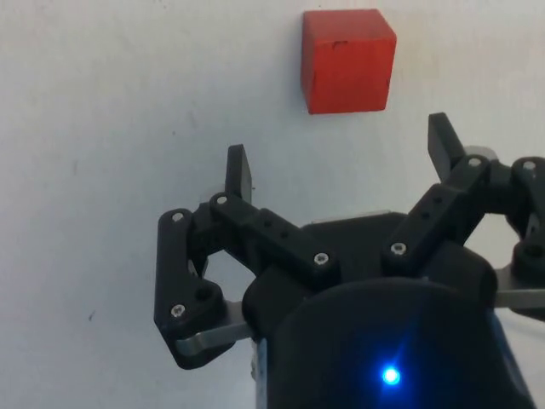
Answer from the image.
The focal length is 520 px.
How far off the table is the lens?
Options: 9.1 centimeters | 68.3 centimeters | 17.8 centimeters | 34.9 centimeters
34.9 centimeters
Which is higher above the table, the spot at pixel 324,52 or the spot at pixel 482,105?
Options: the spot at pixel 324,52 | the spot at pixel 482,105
the spot at pixel 324,52
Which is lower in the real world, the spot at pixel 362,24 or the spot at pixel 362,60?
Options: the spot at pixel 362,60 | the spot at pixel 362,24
the spot at pixel 362,24
